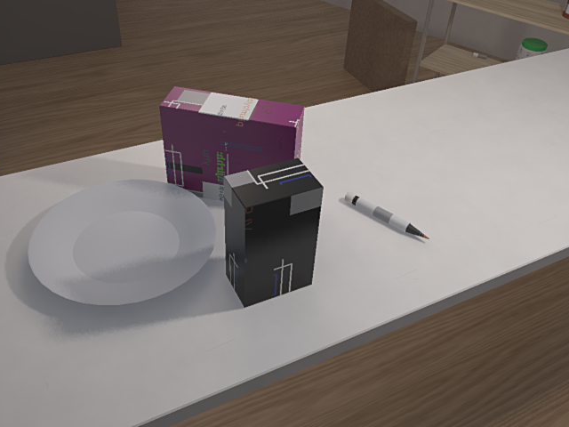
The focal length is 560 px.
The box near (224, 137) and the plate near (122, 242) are 210 mm apart.
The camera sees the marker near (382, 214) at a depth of 866 mm.
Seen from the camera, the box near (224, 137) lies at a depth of 812 mm.
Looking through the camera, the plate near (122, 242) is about 806 mm away.
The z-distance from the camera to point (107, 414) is 611 mm.
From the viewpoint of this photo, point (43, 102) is 2614 mm away.
